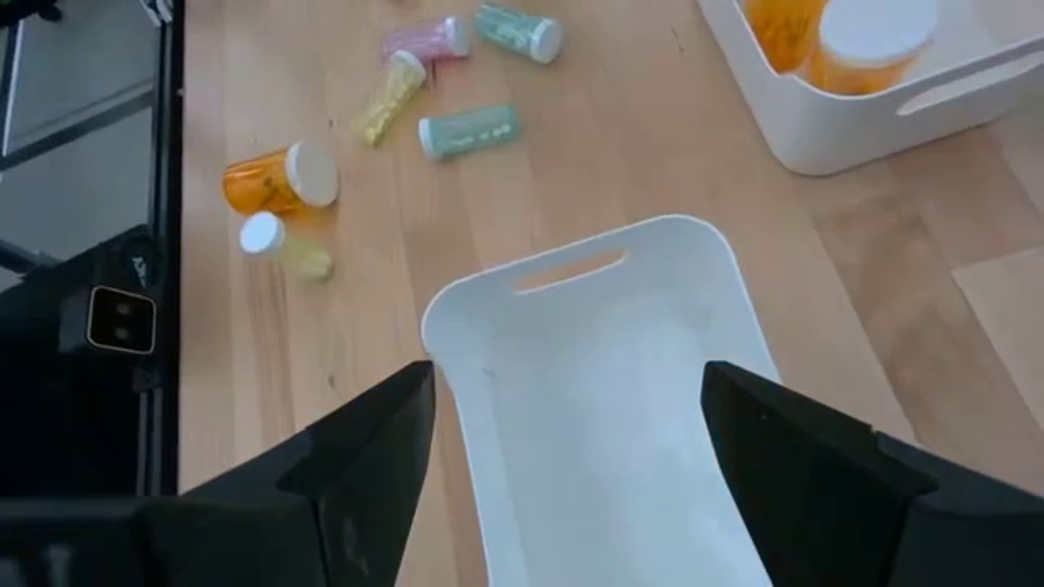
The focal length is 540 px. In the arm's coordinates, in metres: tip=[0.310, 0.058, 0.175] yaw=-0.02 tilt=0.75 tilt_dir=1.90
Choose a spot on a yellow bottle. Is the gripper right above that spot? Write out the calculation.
Yellow bottle: pixel (785, 41)
Spot straight below the gripper: (647, 441)
Error right in the image ≈ 0.091 m
Error up in the image ≈ 0.203 m
Image right, in the arm's axes = (cos(yaw), sin(yaw)) = (cos(-0.02), sin(-0.02)) = (1.000, -0.020)
Image up, in the arm's axes = (-sin(yaw), cos(yaw)) = (0.020, 1.000)
Move = error right × image right + error up × image up = 0.091 × (1.000, -0.020) + 0.203 × (0.020, 1.000) = (0.095, 0.201) m
Goal = tip + move = (0.310, 0.058) + (0.095, 0.201) = (0.405, 0.259) m
Distance to move = √(0.095² + 0.201²) = 0.222 m
Lined up (within 0.02 m)? 0.222 ≥ 0.02, so no
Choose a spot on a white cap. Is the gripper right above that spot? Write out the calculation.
White cap: pixel (875, 31)
Spot straight below the gripper: (647, 441)
Error right in the image ≈ 0.118 m
Error up in the image ≈ 0.169 m
Image right, in the arm's axes = (cos(yaw), sin(yaw)) = (cos(-0.02), sin(-0.02)) = (1.000, -0.020)
Image up, in the arm's axes = (-sin(yaw), cos(yaw)) = (0.020, 1.000)
Move = error right × image right + error up × image up = 0.118 × (1.000, -0.020) + 0.169 × (0.020, 1.000) = (0.121, 0.167) m
Goal = tip + move = (0.310, 0.058) + (0.121, 0.167) = (0.431, 0.225) m
Distance to move = √(0.121² + 0.167²) = 0.206 m
Lined up (within 0.02 m)? 0.206 ≥ 0.02, so no
